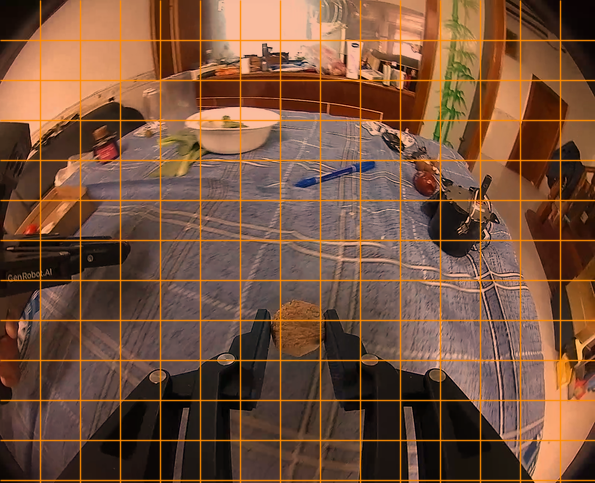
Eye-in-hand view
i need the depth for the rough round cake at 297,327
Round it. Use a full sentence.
The estimated depth of the rough round cake at 297,327 from the camera is 11 centimeters.
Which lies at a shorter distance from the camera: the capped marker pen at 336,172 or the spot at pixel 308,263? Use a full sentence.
In the comparison between the capped marker pen at 336,172 and the spot at pixel 308,263, the closer to the camera is the spot at pixel 308,263.
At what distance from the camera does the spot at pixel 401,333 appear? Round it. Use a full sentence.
Looking through the camera, the spot at pixel 401,333 is about 15 centimeters away.
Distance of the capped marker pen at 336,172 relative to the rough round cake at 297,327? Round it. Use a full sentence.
The capped marker pen at 336,172 lies at a distance from the rough round cake at 297,327 of about 23 centimeters.
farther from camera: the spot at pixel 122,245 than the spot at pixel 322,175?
no
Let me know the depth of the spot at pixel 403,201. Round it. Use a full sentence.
The camera depth at the spot at pixel 403,201 is 25 centimeters.
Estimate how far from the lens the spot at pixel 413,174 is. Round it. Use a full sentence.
Looking through the camera, the spot at pixel 413,174 is about 30 centimeters away.
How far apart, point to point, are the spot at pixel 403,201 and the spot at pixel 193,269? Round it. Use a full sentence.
The segment joining the spot at pixel 403,201 and the spot at pixel 193,269 has a length of 24 centimeters.
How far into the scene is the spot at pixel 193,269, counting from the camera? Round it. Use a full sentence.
The spot at pixel 193,269 is at a depth of 19 centimeters.
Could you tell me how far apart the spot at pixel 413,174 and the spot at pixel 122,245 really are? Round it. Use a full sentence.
The Euclidean distance from the spot at pixel 413,174 to the spot at pixel 122,245 measures 38 centimeters.
